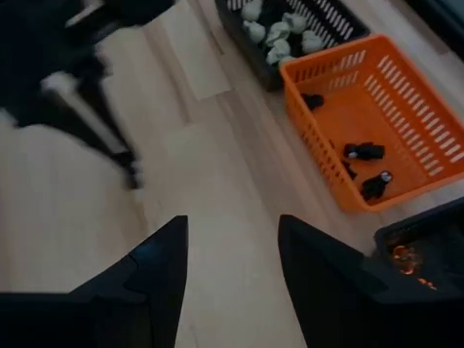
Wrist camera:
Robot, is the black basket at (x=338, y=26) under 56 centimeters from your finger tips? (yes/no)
yes
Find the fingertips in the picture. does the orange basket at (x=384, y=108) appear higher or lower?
higher
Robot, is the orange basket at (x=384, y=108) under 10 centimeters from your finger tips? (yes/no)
no
